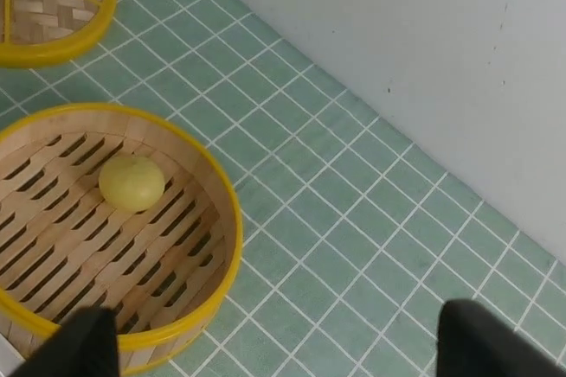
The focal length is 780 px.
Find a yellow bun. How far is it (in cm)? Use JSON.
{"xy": [130, 180], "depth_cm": 64.8}
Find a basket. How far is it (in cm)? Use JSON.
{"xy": [61, 253], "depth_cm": 62.8}
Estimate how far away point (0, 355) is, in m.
0.574
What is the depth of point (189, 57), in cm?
86.2
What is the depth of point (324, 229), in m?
0.772
